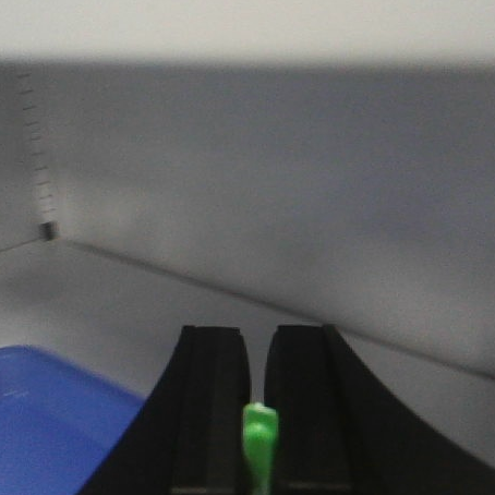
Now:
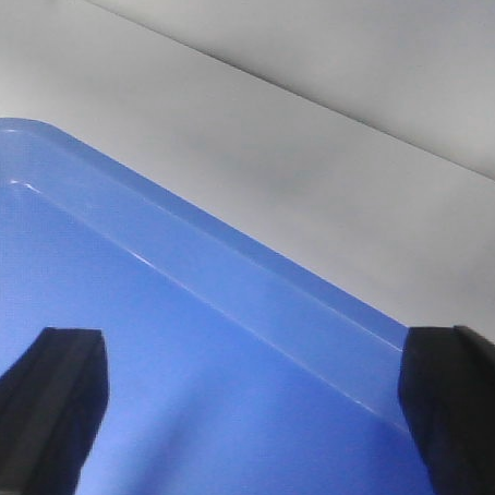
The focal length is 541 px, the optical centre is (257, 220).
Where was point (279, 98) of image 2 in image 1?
[215, 301]
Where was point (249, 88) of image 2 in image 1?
[193, 297]
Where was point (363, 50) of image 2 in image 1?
[266, 260]
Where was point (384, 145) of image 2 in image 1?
hidden
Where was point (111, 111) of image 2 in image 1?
[85, 331]
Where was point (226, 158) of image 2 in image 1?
[167, 354]
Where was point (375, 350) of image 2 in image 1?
hidden
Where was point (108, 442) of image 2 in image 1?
out of view
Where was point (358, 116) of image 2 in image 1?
[274, 306]
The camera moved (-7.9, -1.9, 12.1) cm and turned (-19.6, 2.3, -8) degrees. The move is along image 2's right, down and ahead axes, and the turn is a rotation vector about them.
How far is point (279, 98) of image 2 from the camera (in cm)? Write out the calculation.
Same point in image 1: (215, 301)
Lens distortion: small
With the camera's turn undone = (215, 301) rotated by (19.6, -2.3, 8) degrees = (195, 106)
Disparity in x = 195 - 279 = -84 px
Pixels from centre = 195 - 257 = -62 px
Depth = (focal length * move right - pixels from centre * move ahead) / disparity = (541 * (-7.9) - (-62) * 12.1) / (-84) = (-4273.9 - (-750.2)) / (-84) = -3523.7 / (-84) = 41.9 cm
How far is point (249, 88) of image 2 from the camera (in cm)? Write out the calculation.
Same point in image 1: (193, 297)
Lens distortion: small
With the camera's turn undone = (193, 297) rotated by (19.6, -2.3, 8) degrees = (173, 99)
Disparity in x = 173 - 249 = -76 px
Pixels from centre = 173 - 257 = -84 px
Depth = (focal length * move right - pixels from centre * move ahead) / disparity = (541 * (-7.9) - (-84) * 12.1) / (-76) = (-4273.9 - (-1016.4)) / (-76) = -3257.5 / (-76) = 42.9 cm
